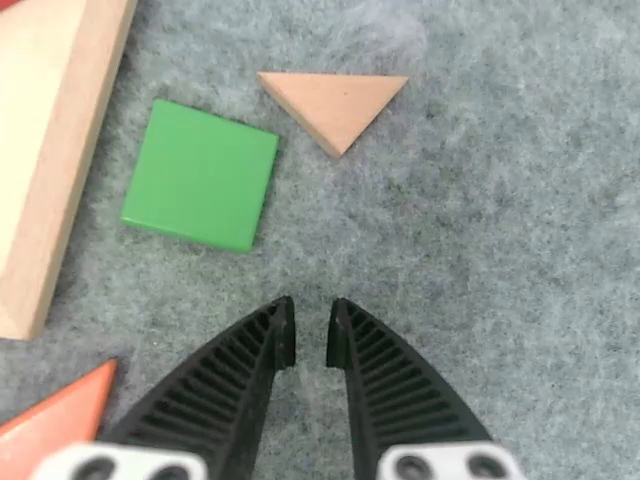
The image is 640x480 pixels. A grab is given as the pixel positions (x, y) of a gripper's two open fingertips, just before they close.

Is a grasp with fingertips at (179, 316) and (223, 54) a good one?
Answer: Yes

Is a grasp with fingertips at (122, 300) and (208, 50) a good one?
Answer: Yes

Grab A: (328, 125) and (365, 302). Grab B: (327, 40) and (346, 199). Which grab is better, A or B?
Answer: B

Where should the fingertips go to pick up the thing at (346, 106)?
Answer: [[330, 44], [343, 194]]

